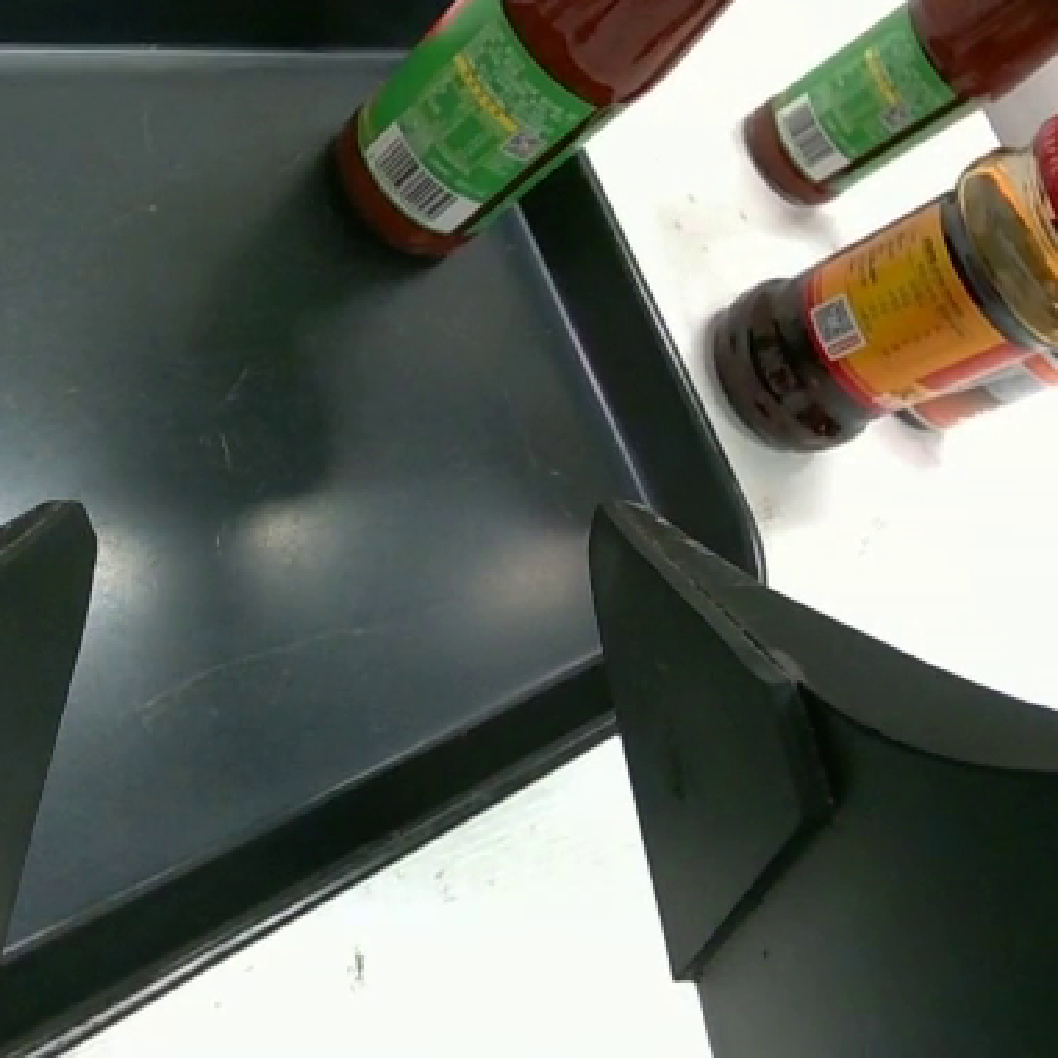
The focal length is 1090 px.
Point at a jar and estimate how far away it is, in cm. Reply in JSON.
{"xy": [1053, 240], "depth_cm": 30.1}
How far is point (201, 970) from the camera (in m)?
0.21
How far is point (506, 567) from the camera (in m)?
0.31
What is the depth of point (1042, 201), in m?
0.30
